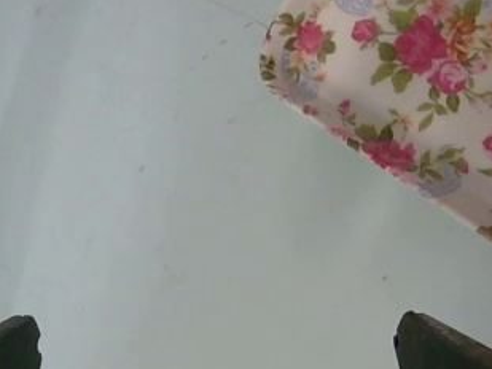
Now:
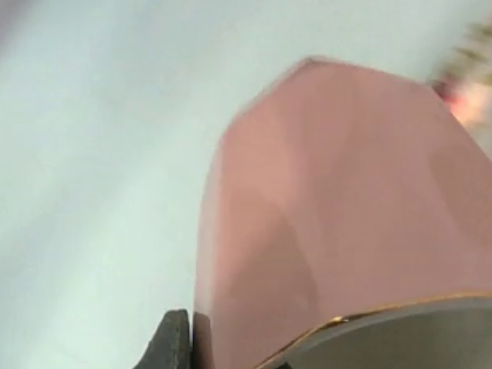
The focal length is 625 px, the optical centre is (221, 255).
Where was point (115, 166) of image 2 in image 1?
[52, 79]
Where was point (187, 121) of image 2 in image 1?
[109, 12]
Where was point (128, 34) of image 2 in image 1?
out of view
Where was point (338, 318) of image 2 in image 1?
moved
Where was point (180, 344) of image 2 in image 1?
on the gripper
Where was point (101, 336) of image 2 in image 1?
[72, 259]
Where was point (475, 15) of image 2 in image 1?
out of view
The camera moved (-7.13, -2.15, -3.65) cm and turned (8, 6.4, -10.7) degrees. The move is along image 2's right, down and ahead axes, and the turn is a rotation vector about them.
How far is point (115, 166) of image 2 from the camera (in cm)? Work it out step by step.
Same point in image 1: (52, 79)
Lens distortion: small
Corrected for the turn = (52, 79) rotated by (-8, -6.4, 10.7) degrees = (10, 131)
Shift in x = 10 - 115 = -105 px
Pixels from centre = 10 - 221 = -211 px
Depth = (focal length · move right - pixels from centre · move ahead) / shift = (625 · (-7.13) - (-211) · (-3.65)) / (-105) = (-4456.25 - 770.15) / (-105) = -5226.4 / (-105) = 49.8 cm
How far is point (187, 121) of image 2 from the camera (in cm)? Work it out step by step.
Same point in image 1: (109, 12)
Lens distortion: small
Corrected for the turn = (109, 12) rotated by (-8, -6.4, 10.7) degrees = (81, 81)
Shift in x = 81 - 187 = -106 px
Pixels from centre = 81 - 221 = -140 px
Depth = (focal length · move right - pixels from centre · move ahead) / shift = (625 · (-7.13) - (-140) · (-3.65)) / (-106) = (-4456.25 - 511) / (-106) = -4967.25 / (-106) = 46.9 cm
